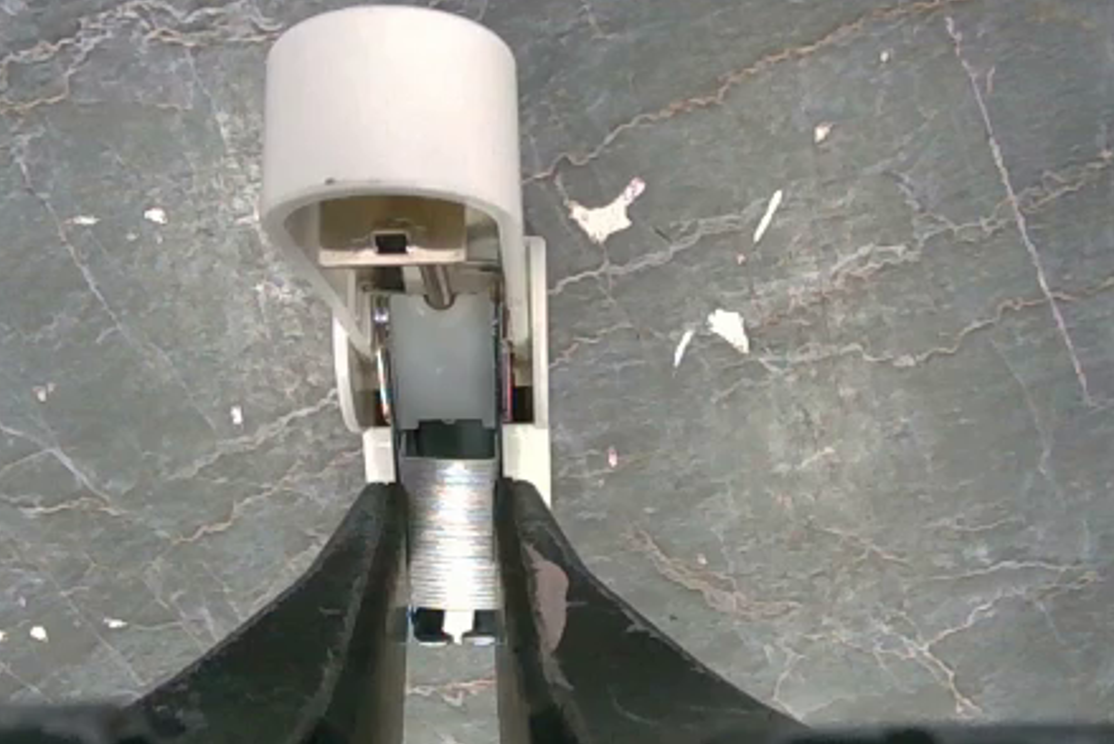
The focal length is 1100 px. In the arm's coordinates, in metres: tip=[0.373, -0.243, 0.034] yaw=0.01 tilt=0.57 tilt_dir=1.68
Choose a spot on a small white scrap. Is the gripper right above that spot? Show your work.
Small white scrap: at (607, 217)
Going straight down, the gripper lands at: (449, 508)
Offset right in the image ≈ 0.021 m
Offset up in the image ≈ 0.036 m
Image right, in the arm's axes = (cos(yaw), sin(yaw)) = (cos(0.01), sin(0.01)) = (1.000, 0.010)
Image up, in the arm's axes = (-sin(yaw), cos(yaw)) = (-0.010, 1.000)
Move = offset right × image right + offset up × image up = 0.021 × (1.000, 0.010) + 0.036 × (-0.010, 1.000) = (0.021, 0.036) m
Target = tip + move = (0.373, -0.243) + (0.021, 0.036) = (0.394, -0.207) m
Distance to move = √(0.021² + 0.036²) = 0.042 m
Lined up (within 0.02 m)? 0.042 ≥ 0.02, so no
